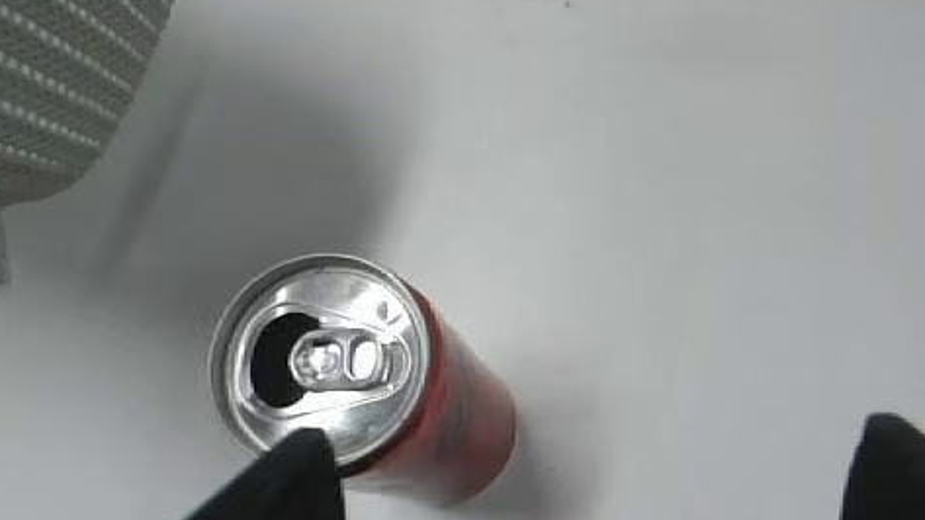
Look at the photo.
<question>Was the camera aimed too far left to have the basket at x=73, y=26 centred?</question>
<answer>no</answer>
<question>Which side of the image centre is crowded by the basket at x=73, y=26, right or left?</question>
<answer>left</answer>
